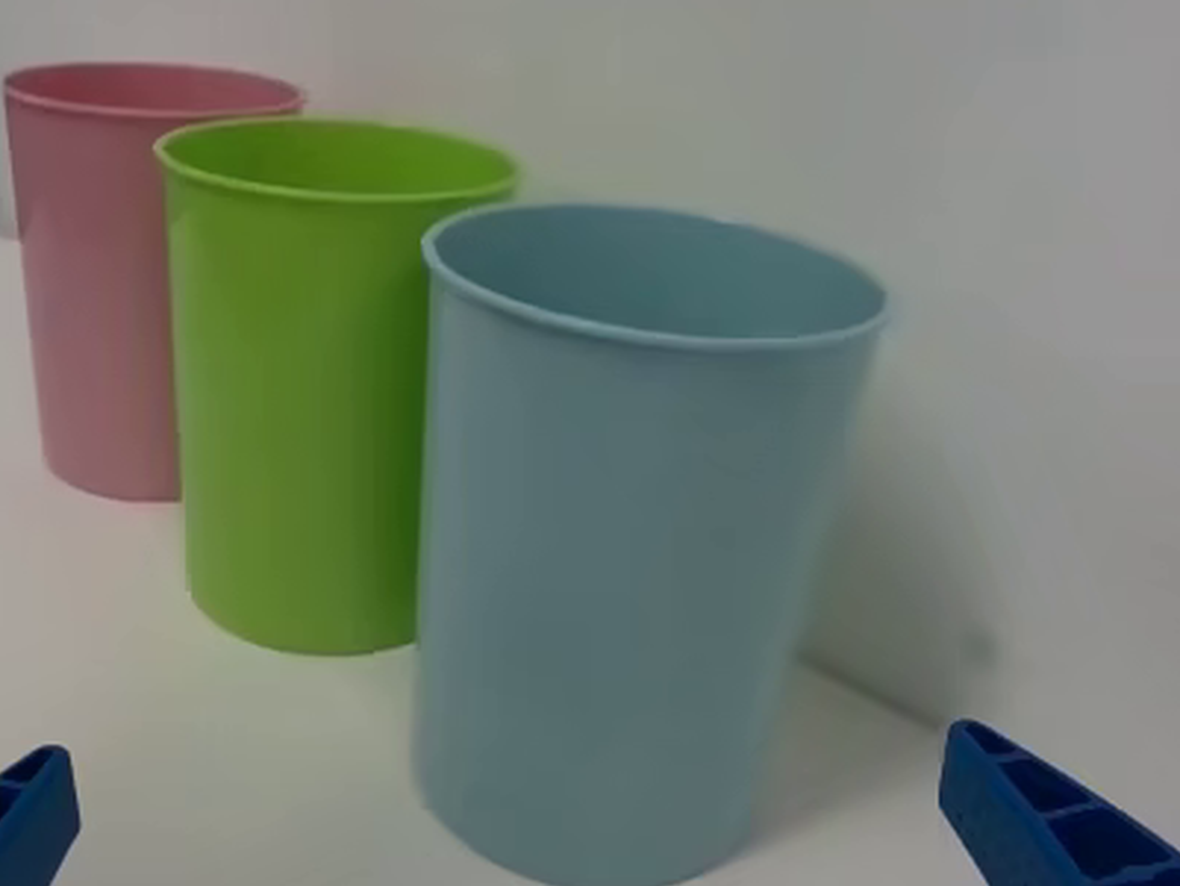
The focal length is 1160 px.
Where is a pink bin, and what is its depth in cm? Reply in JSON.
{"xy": [89, 213], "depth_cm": 58.5}
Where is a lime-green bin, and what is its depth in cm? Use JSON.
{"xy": [295, 286], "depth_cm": 46.6}
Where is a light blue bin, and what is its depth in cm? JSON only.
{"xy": [631, 481], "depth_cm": 35.6}
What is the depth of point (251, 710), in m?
0.504
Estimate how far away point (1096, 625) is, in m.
0.474
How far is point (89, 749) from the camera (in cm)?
47.3
